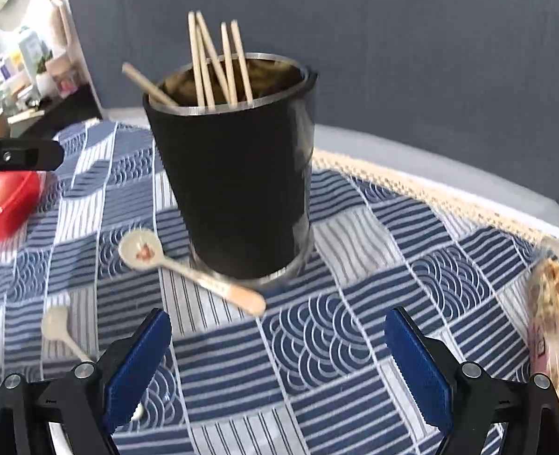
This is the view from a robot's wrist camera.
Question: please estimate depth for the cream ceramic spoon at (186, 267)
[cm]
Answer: 24.8cm.

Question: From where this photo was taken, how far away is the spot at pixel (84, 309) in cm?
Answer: 22.2cm.

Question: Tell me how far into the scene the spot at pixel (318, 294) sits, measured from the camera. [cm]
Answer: 23.2cm.

